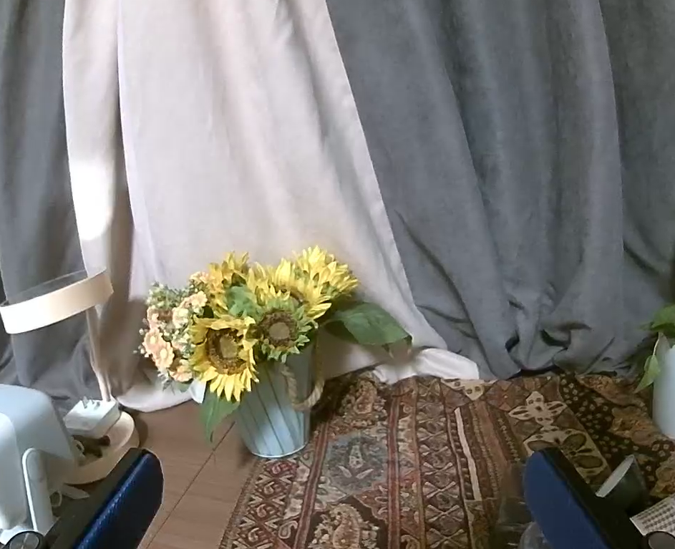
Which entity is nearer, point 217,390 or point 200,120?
point 217,390

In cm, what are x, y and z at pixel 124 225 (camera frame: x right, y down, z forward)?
(-36.8, -9.3, 70.0)

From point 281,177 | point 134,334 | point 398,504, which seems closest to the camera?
point 398,504

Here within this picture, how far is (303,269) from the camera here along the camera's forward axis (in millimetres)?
566

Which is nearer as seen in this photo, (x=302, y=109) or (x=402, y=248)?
(x=302, y=109)

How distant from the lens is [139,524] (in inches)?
3.27

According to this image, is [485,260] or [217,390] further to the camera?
[485,260]

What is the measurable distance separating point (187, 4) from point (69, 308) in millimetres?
464

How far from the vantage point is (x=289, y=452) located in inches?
22.97

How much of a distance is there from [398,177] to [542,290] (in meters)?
0.27

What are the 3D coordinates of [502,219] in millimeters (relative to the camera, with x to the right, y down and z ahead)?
(222, -78, 563)

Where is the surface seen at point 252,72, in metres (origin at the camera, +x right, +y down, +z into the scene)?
(-0.119, -0.287, 0.567)

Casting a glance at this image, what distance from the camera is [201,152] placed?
60.4 centimetres

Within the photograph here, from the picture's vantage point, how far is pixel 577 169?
1.644ft

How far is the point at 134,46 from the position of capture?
56.3cm

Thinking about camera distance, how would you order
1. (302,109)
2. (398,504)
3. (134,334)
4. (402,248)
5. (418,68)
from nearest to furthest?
(398,504), (418,68), (302,109), (402,248), (134,334)

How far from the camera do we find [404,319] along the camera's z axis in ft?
2.15

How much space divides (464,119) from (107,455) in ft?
2.27

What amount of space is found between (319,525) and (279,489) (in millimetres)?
89

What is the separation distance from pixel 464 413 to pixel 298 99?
1.694 ft

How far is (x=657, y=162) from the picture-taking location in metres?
0.49

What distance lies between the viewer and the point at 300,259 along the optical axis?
1.926 feet

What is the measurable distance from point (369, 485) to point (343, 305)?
250 mm
